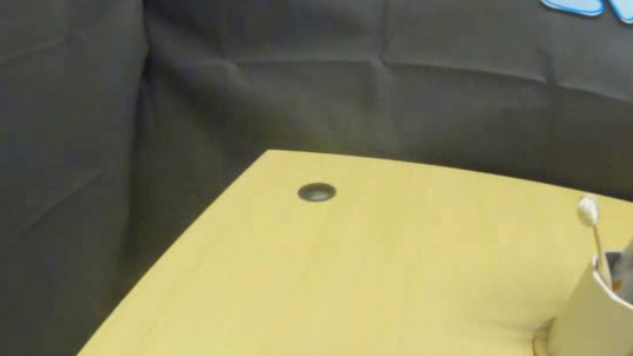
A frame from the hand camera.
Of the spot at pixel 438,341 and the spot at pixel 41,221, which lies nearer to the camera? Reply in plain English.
The spot at pixel 438,341 is nearer.
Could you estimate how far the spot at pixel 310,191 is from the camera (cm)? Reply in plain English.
59.2 centimeters, roughly.
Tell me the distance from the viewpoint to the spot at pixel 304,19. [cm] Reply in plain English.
Estimated at 74.2 centimeters.
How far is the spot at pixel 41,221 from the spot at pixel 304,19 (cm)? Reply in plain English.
roughly 68.7 centimeters
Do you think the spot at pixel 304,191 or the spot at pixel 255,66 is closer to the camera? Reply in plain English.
The spot at pixel 304,191, by the look of it.
